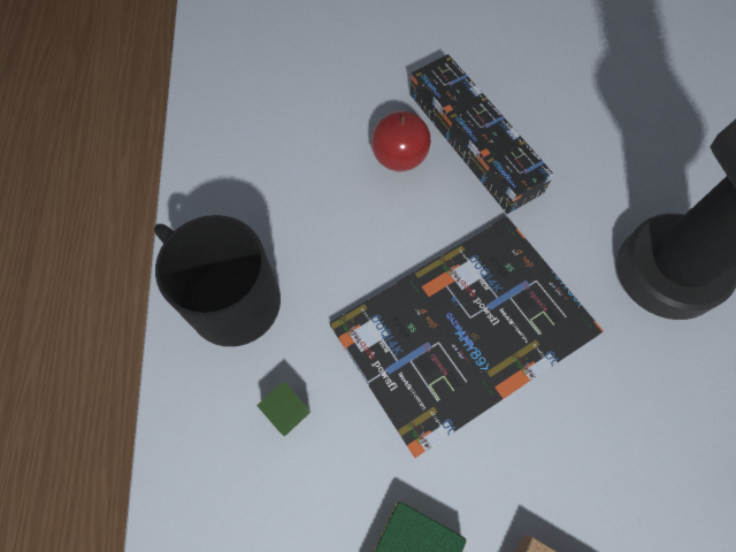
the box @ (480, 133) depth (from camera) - 57.6 centimetres
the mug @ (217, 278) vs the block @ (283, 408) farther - the mug
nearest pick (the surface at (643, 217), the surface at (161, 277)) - the surface at (161, 277)
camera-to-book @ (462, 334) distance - 52.3 centimetres
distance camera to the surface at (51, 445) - 115.3 centimetres
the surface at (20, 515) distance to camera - 110.1 centimetres
